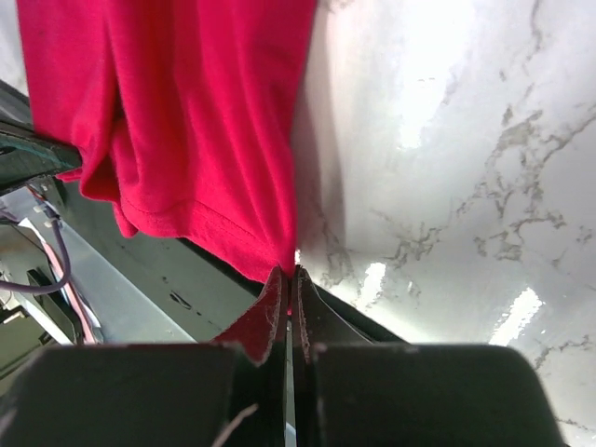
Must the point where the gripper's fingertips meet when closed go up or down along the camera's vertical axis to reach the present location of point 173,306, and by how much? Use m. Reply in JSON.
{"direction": "down", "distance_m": 0.048}

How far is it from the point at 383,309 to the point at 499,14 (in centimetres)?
10.4

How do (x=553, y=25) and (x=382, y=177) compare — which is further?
(x=382, y=177)

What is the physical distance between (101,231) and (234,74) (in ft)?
0.869

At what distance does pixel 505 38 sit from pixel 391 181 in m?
0.046

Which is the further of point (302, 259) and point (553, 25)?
point (302, 259)

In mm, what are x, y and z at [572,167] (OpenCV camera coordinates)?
(61, -13, 79)

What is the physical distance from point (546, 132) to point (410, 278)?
0.063 m

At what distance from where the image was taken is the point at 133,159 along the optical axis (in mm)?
179

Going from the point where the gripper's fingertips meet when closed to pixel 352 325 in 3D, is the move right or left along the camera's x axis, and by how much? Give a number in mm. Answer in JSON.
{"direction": "right", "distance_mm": 27}

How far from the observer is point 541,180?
8.4cm

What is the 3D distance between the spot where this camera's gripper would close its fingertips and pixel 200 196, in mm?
58

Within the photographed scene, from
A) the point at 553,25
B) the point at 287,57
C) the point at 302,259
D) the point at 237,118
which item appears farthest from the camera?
the point at 302,259

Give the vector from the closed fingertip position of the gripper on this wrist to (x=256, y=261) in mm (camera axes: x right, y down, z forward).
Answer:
(-16, -4, 15)

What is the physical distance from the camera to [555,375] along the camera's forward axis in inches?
4.24

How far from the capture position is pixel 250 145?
5.23 inches

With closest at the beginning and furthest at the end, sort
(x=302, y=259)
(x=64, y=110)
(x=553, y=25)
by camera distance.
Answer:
(x=553, y=25) < (x=302, y=259) < (x=64, y=110)

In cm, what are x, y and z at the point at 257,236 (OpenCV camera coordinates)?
(-1.6, 0.5, 15.4)

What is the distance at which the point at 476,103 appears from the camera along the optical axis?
8.5 cm

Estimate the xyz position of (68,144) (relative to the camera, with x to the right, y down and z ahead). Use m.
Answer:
(-0.146, -0.051, 0.232)

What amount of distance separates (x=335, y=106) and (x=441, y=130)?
0.033 metres

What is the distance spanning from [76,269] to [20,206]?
171 mm

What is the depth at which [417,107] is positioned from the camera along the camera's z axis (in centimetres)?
9.5

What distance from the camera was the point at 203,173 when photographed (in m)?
0.161

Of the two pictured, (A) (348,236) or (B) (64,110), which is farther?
(B) (64,110)

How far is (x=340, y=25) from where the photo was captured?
9.7 centimetres

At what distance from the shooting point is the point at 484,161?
9.0cm
